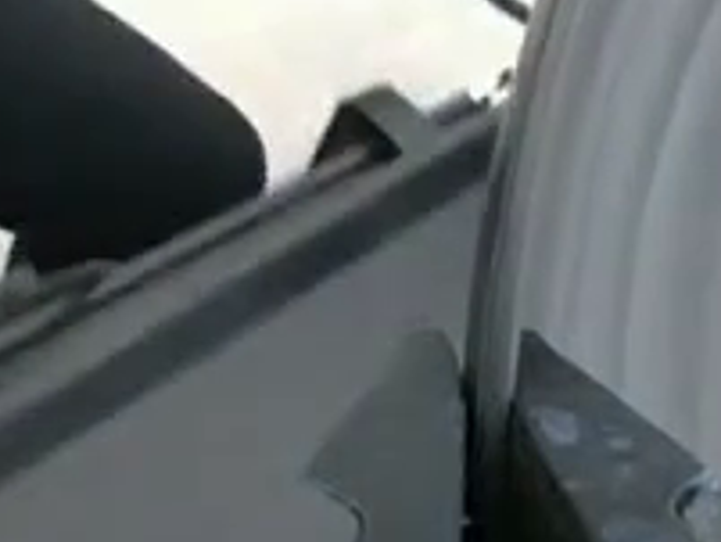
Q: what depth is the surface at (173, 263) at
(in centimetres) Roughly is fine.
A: 42 cm
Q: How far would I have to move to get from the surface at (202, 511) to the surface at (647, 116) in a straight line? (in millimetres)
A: 270 mm
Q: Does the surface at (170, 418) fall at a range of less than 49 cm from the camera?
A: Yes
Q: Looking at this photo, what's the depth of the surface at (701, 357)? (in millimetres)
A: 134 mm
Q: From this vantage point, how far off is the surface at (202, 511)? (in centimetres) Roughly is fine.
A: 37 cm
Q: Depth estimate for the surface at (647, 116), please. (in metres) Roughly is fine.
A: 0.13 m
